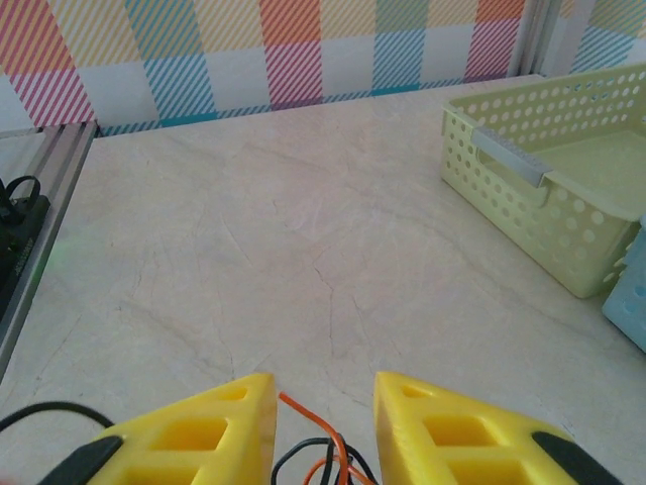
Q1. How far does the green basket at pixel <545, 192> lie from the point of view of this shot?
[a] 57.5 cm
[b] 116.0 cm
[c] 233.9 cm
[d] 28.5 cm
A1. d

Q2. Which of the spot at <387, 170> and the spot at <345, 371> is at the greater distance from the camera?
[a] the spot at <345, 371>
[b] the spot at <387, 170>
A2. b

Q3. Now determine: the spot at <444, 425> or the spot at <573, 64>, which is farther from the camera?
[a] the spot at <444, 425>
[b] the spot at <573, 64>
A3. b

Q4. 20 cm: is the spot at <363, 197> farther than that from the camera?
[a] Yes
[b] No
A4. a

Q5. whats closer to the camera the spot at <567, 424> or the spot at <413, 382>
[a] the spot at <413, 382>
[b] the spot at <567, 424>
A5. a

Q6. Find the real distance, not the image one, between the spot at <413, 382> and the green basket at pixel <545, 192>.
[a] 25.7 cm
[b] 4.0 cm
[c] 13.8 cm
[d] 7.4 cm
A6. a

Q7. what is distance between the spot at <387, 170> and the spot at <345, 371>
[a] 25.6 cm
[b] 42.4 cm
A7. a

